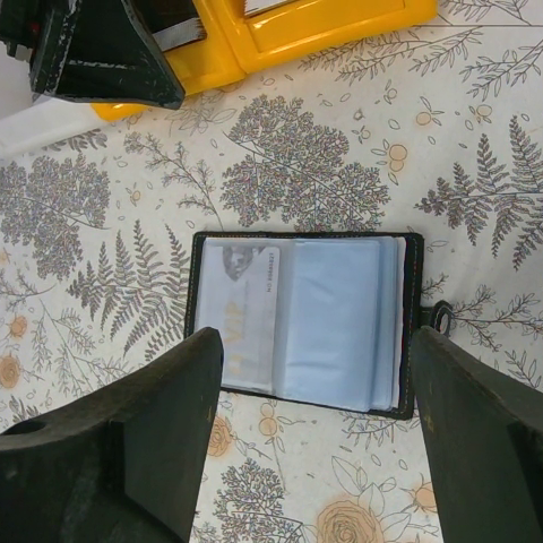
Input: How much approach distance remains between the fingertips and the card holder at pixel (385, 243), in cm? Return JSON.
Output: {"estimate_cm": 11.0}
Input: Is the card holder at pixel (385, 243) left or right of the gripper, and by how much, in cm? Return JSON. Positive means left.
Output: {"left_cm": -3.9}
